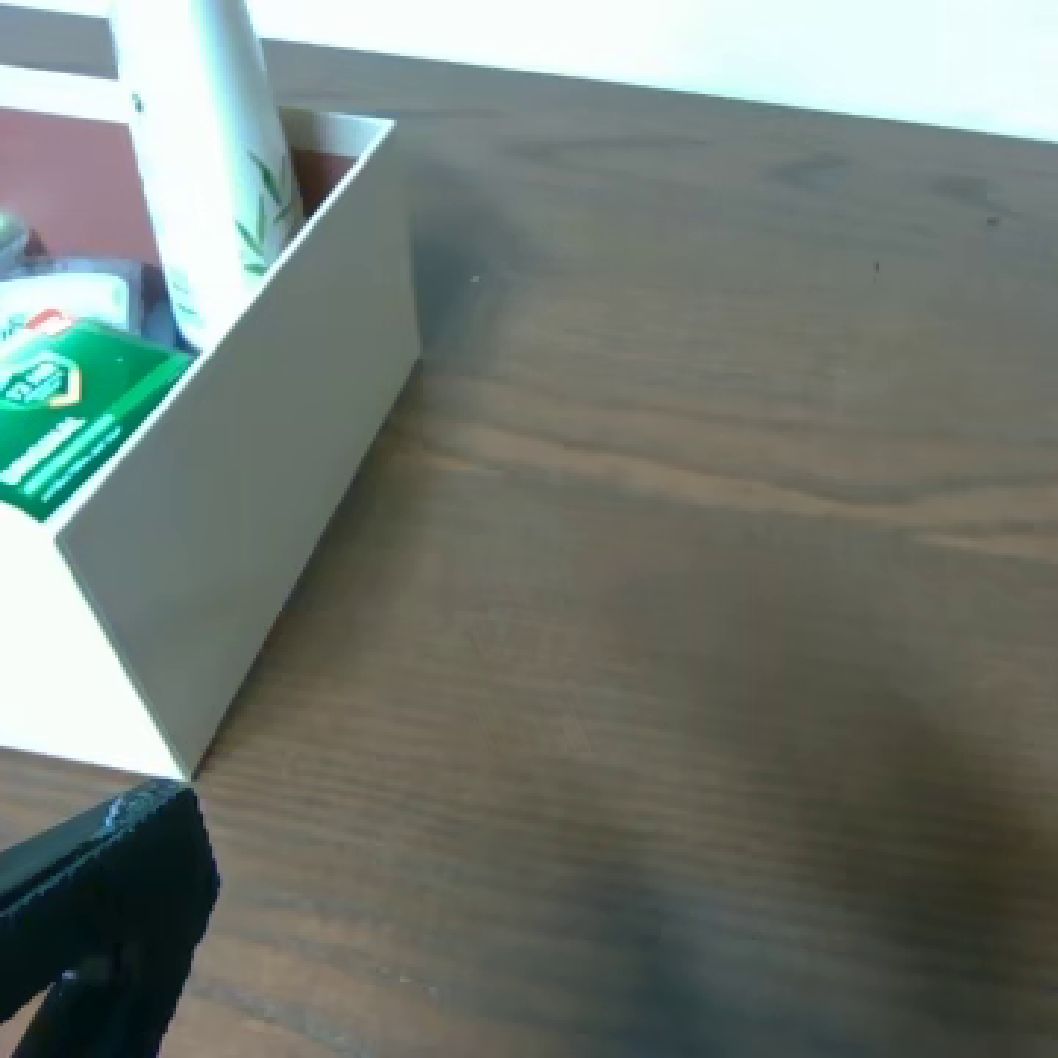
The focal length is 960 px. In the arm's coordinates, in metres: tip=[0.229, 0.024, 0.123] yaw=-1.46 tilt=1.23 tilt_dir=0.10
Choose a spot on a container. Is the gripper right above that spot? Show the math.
Container: pixel (248, 468)
Going straight down, the gripper lands: below the picture
Error right in the picture ≈ -0.102 m
Error up in the picture ≈ 0.143 m
Picture right, in the arm's axes = (cos(yaw), sin(yaw)) = (cos(-1.46), sin(-1.46)) = (0.111, -0.994)
Picture up, in the arm's axes = (-sin(yaw), cos(yaw)) = (0.994, 0.111)
Move = error right * picture right + error up * picture up = -0.102 * (0.111, -0.994) + 0.143 * (0.994, 0.111) = (0.131, 0.117) m
Goal = tip + move = (0.229, 0.024) + (0.131, 0.117) = (0.360, 0.141) m
Length of the move = sqrt(0.131^2 + 0.117^2) = 0.176 m
Lined up (within 0.02 m)? 0.176 >= 0.02, so no
